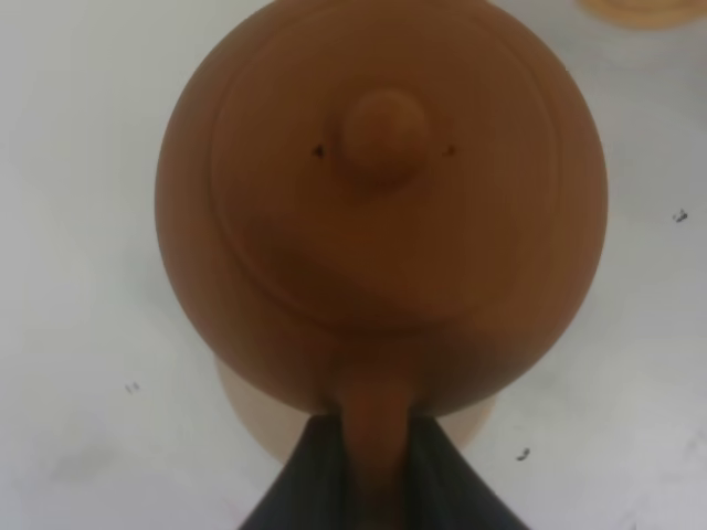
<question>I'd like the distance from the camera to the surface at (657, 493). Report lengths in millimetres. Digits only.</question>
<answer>233</answer>
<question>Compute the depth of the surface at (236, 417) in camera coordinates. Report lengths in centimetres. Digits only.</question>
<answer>23.5</answer>
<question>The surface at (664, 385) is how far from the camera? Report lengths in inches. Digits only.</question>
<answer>9.0</answer>
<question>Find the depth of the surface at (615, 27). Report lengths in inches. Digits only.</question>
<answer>8.9</answer>
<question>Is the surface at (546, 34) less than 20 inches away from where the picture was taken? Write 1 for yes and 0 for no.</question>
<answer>1</answer>
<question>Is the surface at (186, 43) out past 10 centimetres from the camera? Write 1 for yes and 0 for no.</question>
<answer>1</answer>
